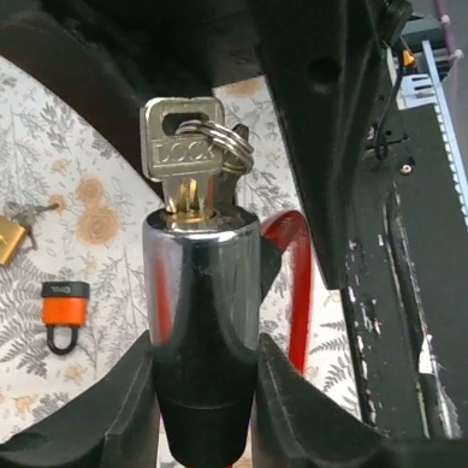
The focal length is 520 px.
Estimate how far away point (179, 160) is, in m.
0.10
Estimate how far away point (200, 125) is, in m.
0.10
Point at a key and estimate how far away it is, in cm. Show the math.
Pixel: (182, 158)
Edge pixels: (182, 98), (182, 211)
Size in the image = 211 - 98 = 113 px
True size: about 2.3 cm
Distance from the camera = focal length * true size / size in the image = 520 * 2.3 / 113 = 10.6 cm
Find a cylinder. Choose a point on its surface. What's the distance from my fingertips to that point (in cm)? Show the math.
Where the fingertips would meet: pixel (207, 340), depth: about 14.9 cm
Cylinder: pixel (203, 294), depth: about 10.0 cm
Forward = object depth - fingertip depth = 10.0 - 14.9 = -4.9 cm
Right of the fingertips: about 0.0 cm
Down from the fingertips: about -1.5 cm
Straight-line distance = sqrt(forward^2 + right^2 + down^2) = sqrt((-4.9)^2 + 0.0^2 + (-1.5)^2) = 5.1 cm
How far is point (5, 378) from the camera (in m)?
0.52
